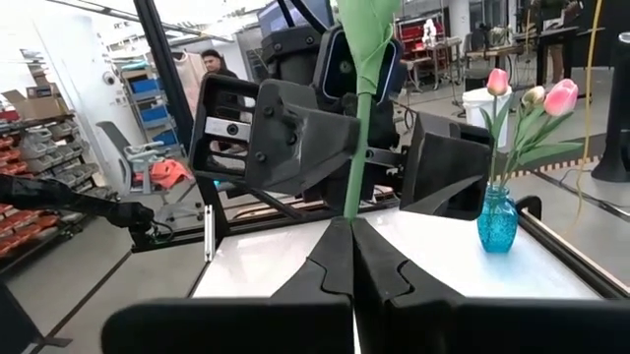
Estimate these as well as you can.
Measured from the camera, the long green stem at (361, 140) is 0.14 metres away.
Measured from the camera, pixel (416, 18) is 5.00 metres away.
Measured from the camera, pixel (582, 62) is 3.79 metres away.
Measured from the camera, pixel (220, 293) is 0.67 metres away.
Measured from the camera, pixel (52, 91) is 3.32 metres away.
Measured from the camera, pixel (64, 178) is 3.34 metres away.
